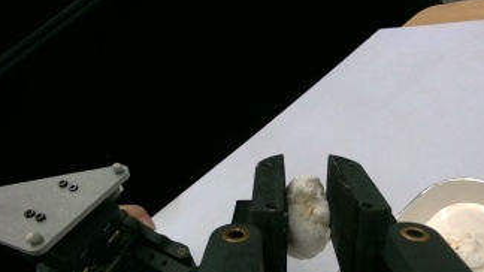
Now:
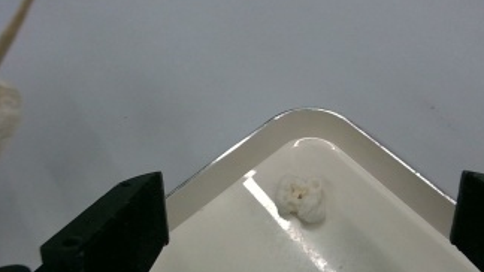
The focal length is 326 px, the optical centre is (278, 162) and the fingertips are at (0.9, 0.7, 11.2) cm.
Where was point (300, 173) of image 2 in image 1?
[453, 230]
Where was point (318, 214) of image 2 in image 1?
[477, 259]
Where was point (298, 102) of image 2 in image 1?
[439, 178]
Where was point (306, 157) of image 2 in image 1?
[457, 218]
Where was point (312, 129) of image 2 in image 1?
[457, 196]
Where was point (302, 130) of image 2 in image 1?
[448, 200]
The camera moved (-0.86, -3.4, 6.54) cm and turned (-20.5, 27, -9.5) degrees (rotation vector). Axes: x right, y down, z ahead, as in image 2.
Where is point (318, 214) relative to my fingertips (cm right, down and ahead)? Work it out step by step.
Same point in image 1: (477, 259)
Lens distortion: small
Corrected for the turn = (477, 259) rotated by (20.5, -27, 9.5) degrees = (292, 148)
Shift in y = 148 - 214 = -66 px
Pixels from centre = 148 - 162 = -14 px
Depth = (focal length * move down - pixels from centre * move ahead) / shift = (326 * (-3.4) - (-14) * 6.54) / (-66) = (-1108.4 - (-91.56)) / (-66) = -1016.84 / (-66) = 15.4 cm
Right of the camera = (x - centre x) * depth / focal length = (318 - 278) * 15.4 / 326 = 1.9 cm
Down from the camera = (y - centre y) * depth / focal length = (214 - 162) * 15.4 / 326 = 2.5 cm
From the fingertips = (right, down, depth) - fingertips = (1.9, 2.5, 15.4) - (0.9, 0.7, 11.2) = (1.0, 1.8, 4.2) cm
Would closing now pinch that exact spot? no
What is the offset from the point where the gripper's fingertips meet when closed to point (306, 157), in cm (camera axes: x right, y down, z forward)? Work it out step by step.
Same point in image 1: (457, 218)
Lens distortion: small
Corrected for the turn = (457, 218) rotated by (20.5, -27, 9.5) degrees = (286, 112)
Shift in y = 112 - 157 = -45 px
Pixels from centre = 112 - 162 = -50 px
Depth = (focal length * move down - pixels from centre * move ahead) / shift = (326 * (-3.4) - (-50) * 6.54) / (-45) = (-1108.4 - (-327)) / (-45) = -781.4 / (-45) = 17.4 cm
Right of the camera = (x - centre x) * depth / focal length = (306 - 278) * 17.4 / 326 = 1.5 cm
Down from the camera = (y - centre y) * depth / focal length = (157 - 162) * 17.4 / 326 = -0.3 cm
From the fingertips = (right, down, depth) - fingertips = (1.5, -0.3, 17.4) - (0.9, 0.7, 11.2) = (0.6, -1.0, 6.2) cm
Would closing now pinch that exact spot? no
